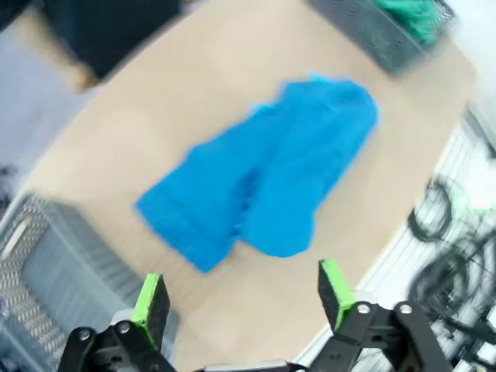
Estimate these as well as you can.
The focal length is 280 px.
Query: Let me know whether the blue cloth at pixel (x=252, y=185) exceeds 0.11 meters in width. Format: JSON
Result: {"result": true}
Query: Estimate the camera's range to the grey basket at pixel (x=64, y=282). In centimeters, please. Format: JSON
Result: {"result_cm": 40.6}
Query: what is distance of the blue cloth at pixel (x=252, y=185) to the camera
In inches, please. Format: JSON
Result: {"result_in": 15.8}
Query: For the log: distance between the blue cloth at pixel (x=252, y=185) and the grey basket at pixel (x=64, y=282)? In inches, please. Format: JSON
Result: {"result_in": 14.8}
